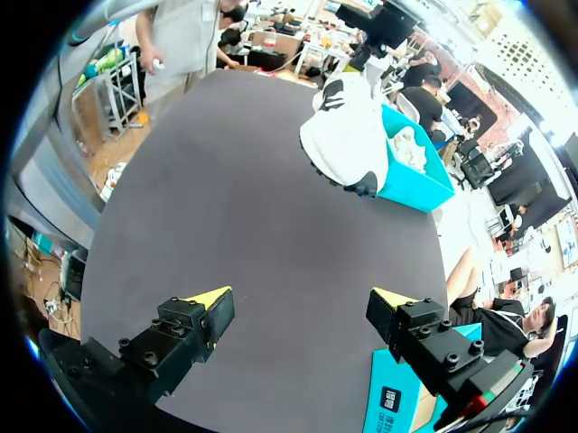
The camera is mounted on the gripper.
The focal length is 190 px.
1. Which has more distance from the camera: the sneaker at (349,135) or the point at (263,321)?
the point at (263,321)
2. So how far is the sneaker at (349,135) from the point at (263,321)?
312 mm
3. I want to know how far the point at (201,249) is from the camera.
311 mm
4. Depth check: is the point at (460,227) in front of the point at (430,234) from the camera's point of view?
no
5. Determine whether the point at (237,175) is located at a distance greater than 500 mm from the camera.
no
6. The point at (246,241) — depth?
346 mm
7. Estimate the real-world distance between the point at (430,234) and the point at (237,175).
614 mm
